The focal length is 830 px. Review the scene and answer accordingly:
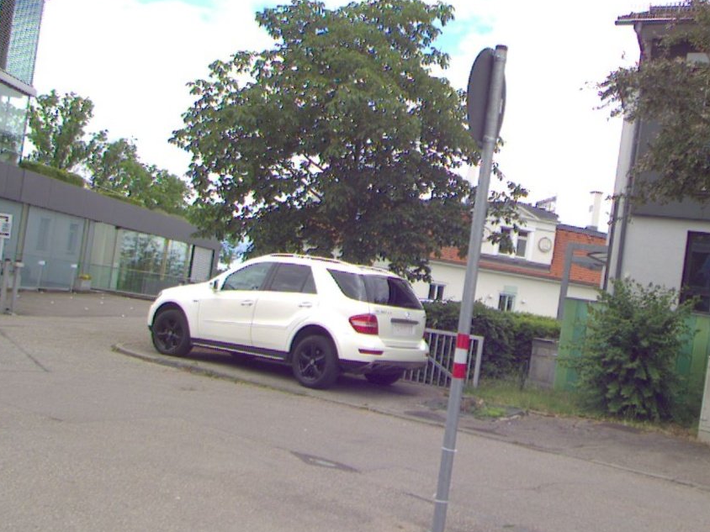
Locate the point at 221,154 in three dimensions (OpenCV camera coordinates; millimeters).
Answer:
(-2444, -2004, 15988)

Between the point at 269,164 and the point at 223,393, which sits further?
the point at 269,164

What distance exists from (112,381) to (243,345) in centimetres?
262

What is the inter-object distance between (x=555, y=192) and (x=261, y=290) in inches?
1390

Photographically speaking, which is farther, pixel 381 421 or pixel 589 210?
pixel 589 210

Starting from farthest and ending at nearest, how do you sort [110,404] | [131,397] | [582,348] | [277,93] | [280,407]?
[277,93] → [582,348] → [280,407] → [131,397] → [110,404]

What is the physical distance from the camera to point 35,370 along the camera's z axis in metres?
10.6

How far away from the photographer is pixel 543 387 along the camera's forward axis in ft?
48.2

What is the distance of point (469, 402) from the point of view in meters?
11.4

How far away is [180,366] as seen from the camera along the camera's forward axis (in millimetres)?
12285

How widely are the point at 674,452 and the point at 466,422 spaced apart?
2.63 m

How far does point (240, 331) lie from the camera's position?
41.3 ft

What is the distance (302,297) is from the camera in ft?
39.5

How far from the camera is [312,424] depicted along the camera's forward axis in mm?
8944

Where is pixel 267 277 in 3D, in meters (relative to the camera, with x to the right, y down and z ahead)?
(-1.25, 0.17, 12.46)

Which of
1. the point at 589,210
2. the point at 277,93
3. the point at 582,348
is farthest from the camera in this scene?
the point at 589,210

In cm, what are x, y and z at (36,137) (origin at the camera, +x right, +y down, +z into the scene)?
(-3027, -1182, 8452)

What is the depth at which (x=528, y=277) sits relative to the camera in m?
44.6

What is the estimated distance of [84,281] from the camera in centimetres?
3206

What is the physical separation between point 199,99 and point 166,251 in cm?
2940

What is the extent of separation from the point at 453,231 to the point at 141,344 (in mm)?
6071

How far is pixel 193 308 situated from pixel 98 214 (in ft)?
77.7

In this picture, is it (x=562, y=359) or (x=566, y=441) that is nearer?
(x=566, y=441)
